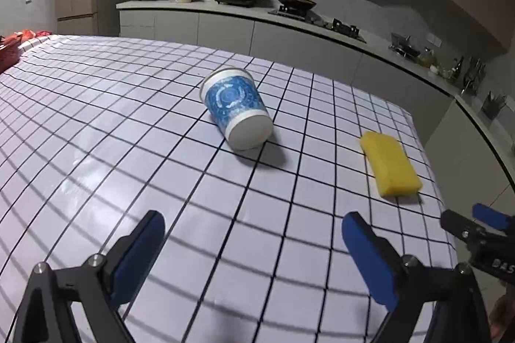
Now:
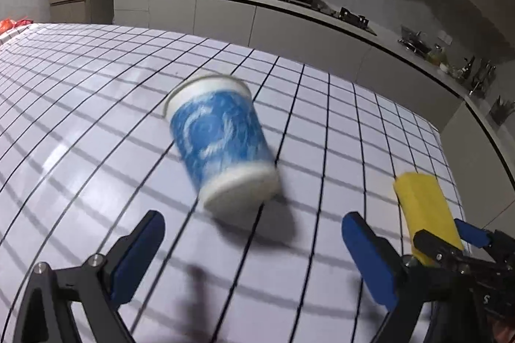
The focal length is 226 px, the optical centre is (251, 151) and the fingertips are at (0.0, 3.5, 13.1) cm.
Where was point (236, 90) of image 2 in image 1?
[245, 76]
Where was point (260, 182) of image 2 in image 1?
[261, 122]
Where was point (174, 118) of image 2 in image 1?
[208, 93]
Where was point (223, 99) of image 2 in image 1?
[238, 80]
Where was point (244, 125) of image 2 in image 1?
[251, 93]
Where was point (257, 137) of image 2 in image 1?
[259, 99]
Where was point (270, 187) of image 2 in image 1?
[267, 130]
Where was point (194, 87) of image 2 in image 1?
[219, 75]
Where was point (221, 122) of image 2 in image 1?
[238, 91]
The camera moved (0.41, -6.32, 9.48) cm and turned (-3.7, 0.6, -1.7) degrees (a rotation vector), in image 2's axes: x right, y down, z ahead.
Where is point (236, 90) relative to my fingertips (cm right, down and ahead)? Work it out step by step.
Same point in image 1: (245, 76)
Lens distortion: too large to triangulate
Depth ≈ 15.7 cm
Right of the camera = (x - centre x) · depth / focal length = (236 - 251) · 15.7 / 226 = -1.0 cm
Down from the camera = (y - centre y) · depth / focal length = (90 - 151) · 15.7 / 226 = -4.2 cm
From the fingertips = (right, down, depth) - fingertips = (-1.0, -4.2, 15.7) - (0.0, 3.5, 13.1) = (-1.0, -7.7, 2.6) cm
Between the fingers? no
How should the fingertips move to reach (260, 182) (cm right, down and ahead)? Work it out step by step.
Same point in image 1: (261, 122)
Lens distortion: small
Corrected for the turn = (261, 122) rotated by (3.7, -0.6, 1.7) degrees = (260, 107)
Shift in y = 107 - 182 = -75 px
Pixels from centre = 107 - 151 = -44 px
Depth = (focal length · move down - pixels from centre · move ahead) / shift = (226 · (-6.32) - (-44) · 9.48) / (-75) = (-1428.32 - (-417.12)) / (-75) = -1011.2 / (-75) = 13.5 cm
Right of the camera = (x - centre x) · depth / focal length = (260 - 251) · 13.5 / 226 = 0.5 cm
Down from the camera = (y - centre y) · depth / focal length = (182 - 151) · 13.5 / 226 = 1.9 cm
From the fingertips = (right, down, depth) - fingertips = (0.5, 1.9, 13.5) - (0.0, 3.5, 13.1) = (0.5, -1.6, 0.4) cm
Between the fingers? maybe
